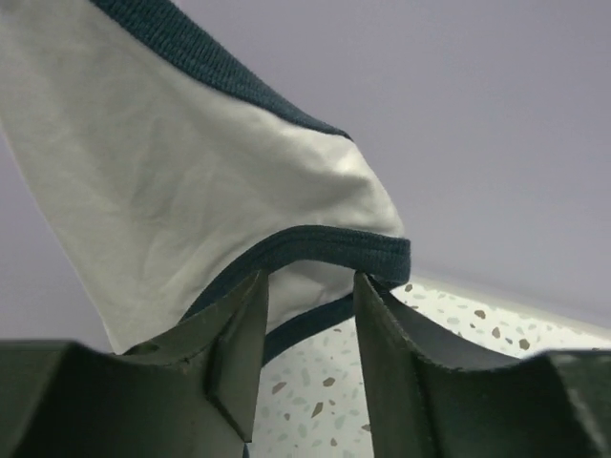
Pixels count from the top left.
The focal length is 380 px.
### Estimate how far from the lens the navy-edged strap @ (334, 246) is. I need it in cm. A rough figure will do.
15

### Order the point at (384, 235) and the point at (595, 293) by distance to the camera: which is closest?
point at (384, 235)

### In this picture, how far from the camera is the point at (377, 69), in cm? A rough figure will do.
51

